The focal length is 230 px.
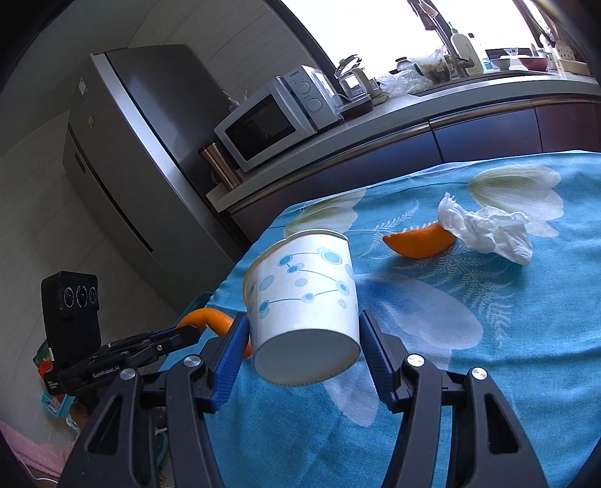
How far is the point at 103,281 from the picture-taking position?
1058 mm

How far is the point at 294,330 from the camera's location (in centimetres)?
8.9

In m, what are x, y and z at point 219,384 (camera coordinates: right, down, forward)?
(-0.030, 0.044, 0.070)

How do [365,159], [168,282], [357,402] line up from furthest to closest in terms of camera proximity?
[168,282], [365,159], [357,402]

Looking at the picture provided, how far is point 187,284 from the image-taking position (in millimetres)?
1098

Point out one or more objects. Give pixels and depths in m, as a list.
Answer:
- paper cup [304, 300]: 0.101 m
- crumpled white tissue [485, 229]: 0.136 m
- fridge [124, 150]: 0.611 m

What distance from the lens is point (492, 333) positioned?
0.111m

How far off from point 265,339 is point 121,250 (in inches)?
61.35

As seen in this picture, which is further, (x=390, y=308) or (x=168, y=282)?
(x=168, y=282)

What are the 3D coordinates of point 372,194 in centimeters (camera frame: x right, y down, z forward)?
(10.7, -9.9, 32.7)

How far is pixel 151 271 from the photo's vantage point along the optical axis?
1170 mm

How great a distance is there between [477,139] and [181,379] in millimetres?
663

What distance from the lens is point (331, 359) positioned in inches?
4.02

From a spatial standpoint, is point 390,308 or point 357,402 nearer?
point 357,402

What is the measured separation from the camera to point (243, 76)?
885 millimetres

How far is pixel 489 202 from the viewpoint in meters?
0.187

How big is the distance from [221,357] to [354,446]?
0.355 feet

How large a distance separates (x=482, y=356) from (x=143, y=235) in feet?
4.044
